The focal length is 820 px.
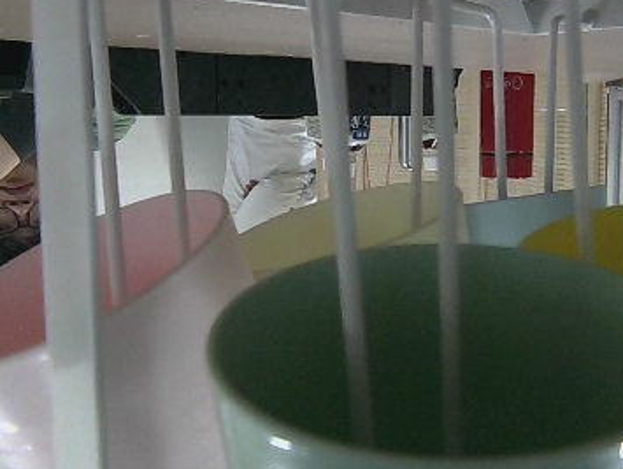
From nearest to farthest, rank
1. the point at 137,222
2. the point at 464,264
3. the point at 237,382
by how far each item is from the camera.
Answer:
the point at 237,382 < the point at 464,264 < the point at 137,222

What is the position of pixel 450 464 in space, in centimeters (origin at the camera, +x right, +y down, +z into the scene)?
(1.6, 2.7, 9.6)

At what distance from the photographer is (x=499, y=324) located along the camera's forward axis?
154 mm

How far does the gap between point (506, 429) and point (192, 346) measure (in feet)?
0.216

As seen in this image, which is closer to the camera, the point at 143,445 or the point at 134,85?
the point at 143,445

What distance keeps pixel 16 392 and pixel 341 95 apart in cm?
8.8

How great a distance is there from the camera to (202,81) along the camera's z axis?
0.612m

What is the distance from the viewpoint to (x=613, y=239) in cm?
20.1

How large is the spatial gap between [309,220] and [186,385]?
0.101 metres

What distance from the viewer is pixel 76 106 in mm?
132

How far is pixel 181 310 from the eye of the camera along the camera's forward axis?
0.171m

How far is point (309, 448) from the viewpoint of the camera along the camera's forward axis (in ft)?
0.334

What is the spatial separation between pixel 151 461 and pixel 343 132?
87 millimetres

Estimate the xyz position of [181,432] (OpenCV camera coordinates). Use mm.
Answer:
(-27, 41, 177)

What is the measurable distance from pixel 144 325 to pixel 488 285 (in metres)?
0.067

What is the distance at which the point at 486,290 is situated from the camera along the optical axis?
0.505 feet

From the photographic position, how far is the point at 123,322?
16.2cm

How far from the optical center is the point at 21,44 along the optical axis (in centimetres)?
55.4

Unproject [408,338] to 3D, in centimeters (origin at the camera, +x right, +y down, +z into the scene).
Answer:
(1.8, 2.0, 15.5)

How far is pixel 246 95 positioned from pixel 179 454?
0.485 meters

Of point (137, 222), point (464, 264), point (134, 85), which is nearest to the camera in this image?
point (464, 264)

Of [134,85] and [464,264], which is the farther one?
[134,85]
